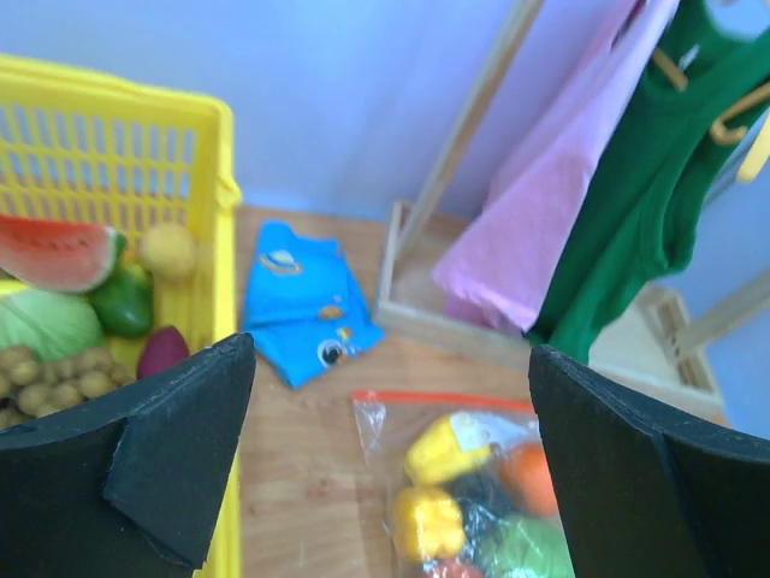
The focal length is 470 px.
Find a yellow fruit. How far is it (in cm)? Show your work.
Location: (166, 246)
Edge pixels: (167, 223), (167, 279)
Apparent size = 279 - 223 = 56 px
Actual size: about 6.3 cm
Distance from the camera = focal length * actual size / apparent size = 470 * 6.3 / 56 = 52.9 cm
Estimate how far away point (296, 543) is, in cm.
46.3
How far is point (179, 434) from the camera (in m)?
0.099
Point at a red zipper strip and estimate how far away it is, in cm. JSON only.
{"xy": [362, 396], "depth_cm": 58.1}
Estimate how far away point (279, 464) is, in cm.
50.5
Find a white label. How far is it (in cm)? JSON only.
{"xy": [479, 430], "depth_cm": 51.6}
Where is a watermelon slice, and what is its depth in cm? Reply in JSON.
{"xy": [65, 258], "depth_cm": 46.6}
